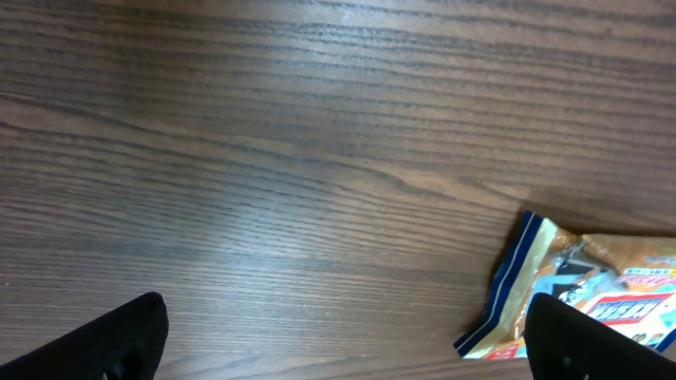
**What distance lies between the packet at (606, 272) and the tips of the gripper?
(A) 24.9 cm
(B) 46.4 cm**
A

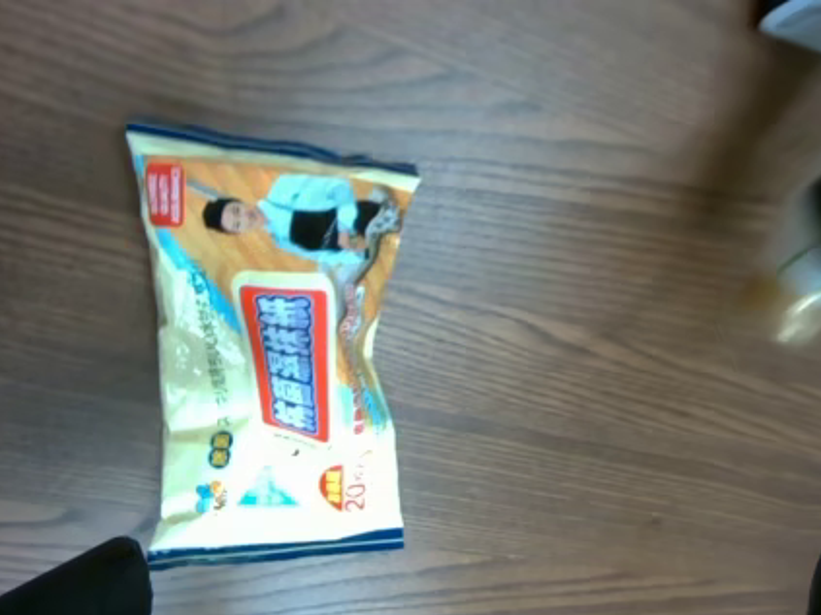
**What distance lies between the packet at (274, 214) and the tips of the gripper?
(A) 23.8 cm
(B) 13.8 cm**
A

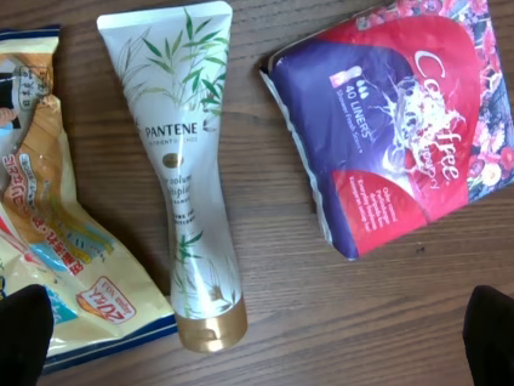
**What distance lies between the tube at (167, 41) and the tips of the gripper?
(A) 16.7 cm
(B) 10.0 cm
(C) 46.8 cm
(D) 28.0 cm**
A

